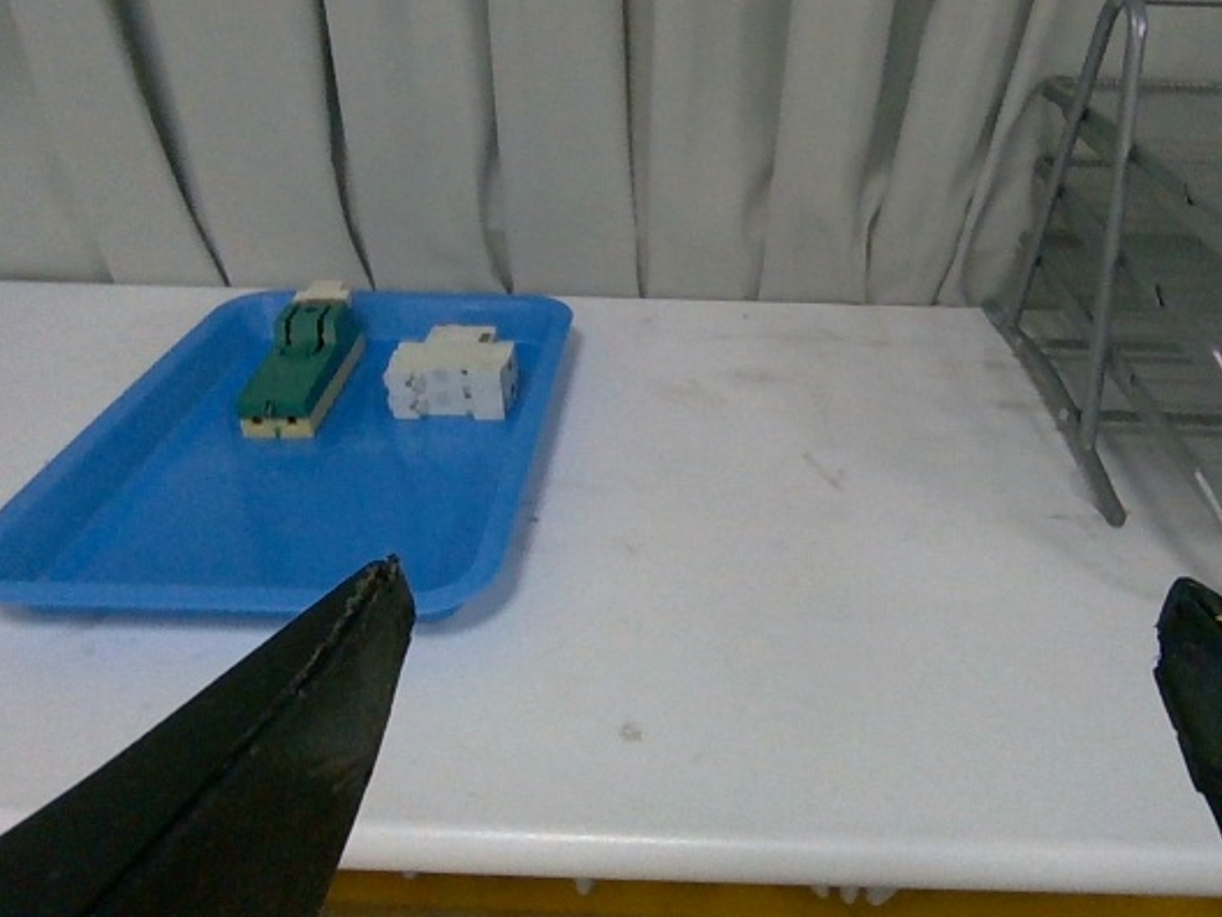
the green-and-cream switch block near <302, 369> aperture needed = 54 millimetres
the white terminal block near <452, 378> aperture needed = 84 millimetres
the flat blue tray vs the white terminal block near <452, 378> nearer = The flat blue tray
